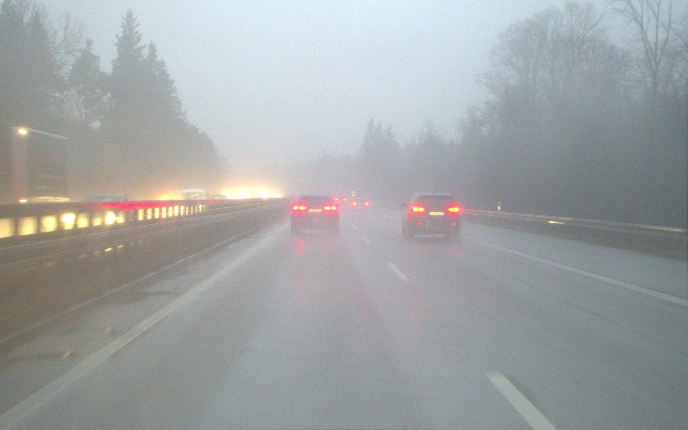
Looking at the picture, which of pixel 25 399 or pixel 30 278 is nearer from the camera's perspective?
pixel 25 399

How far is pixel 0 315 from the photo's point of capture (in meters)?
12.5

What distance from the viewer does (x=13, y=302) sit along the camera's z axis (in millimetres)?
14227

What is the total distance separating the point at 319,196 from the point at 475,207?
6.87m

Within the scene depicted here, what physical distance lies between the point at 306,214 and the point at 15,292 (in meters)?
30.5

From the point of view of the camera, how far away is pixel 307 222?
151ft

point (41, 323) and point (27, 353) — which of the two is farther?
point (41, 323)

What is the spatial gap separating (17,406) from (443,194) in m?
33.6

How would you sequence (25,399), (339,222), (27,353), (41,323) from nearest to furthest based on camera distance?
1. (25,399)
2. (27,353)
3. (41,323)
4. (339,222)

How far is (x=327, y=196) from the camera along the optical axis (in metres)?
46.0

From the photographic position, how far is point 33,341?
11877mm

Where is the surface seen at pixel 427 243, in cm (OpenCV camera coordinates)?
(291, 110, 4180)

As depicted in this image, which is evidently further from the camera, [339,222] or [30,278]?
[339,222]

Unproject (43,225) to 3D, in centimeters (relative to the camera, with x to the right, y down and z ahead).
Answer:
(-444, 22, 1826)

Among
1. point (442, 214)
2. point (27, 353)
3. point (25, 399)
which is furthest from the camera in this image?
point (442, 214)

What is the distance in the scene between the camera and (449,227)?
138 feet

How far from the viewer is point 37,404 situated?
8.99m

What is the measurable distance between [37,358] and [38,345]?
0.85m

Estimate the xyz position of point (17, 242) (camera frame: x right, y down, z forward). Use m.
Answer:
(-4.38, 0.43, 16.58)

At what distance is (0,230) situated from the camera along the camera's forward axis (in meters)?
15.7

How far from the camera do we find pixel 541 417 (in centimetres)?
868

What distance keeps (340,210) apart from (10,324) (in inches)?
1338

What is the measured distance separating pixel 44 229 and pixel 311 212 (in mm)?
28024
